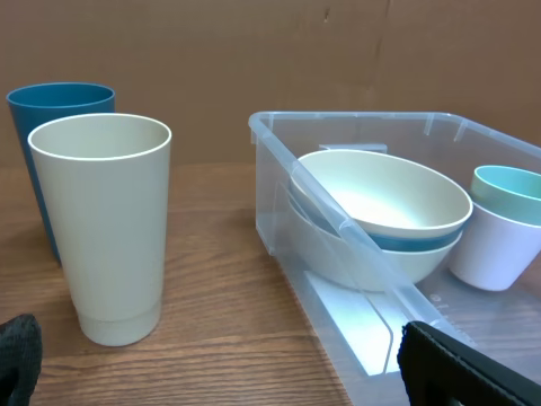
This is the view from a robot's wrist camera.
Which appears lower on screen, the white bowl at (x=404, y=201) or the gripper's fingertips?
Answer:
the gripper's fingertips
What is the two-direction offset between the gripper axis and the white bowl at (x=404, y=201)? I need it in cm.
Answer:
20.0 right / 10.3 down
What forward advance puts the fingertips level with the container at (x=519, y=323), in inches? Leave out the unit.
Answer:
7.2
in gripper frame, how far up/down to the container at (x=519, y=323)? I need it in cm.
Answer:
17.4 down
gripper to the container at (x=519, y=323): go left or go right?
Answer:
right
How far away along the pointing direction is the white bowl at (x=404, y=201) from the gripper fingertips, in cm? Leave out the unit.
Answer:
29.5
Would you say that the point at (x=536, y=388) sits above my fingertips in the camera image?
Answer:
no
